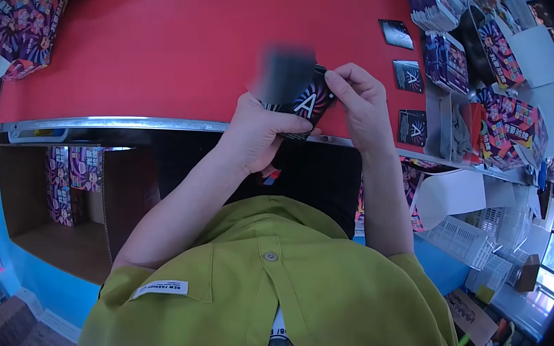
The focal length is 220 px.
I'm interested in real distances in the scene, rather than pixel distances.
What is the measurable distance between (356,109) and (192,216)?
0.224 m

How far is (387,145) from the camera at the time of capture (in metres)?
0.231

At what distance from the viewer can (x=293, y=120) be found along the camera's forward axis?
22.8 centimetres

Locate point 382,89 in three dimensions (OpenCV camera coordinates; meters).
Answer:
(0.125, -0.097, 0.216)

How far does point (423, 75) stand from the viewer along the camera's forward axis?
344mm

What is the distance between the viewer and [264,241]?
8.59 inches

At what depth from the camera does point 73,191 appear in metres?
0.542

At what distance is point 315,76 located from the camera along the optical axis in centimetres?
22.2

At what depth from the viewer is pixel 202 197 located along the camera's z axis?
0.774 ft

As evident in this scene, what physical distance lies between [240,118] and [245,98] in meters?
0.028

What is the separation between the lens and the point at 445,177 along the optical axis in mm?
651

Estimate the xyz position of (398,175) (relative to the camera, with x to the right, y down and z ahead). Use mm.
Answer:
(161, 3, 251)

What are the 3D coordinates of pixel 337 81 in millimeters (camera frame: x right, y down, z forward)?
(68, -101, 216)

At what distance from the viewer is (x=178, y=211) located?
23.2cm

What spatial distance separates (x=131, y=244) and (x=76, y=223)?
2.601 ft
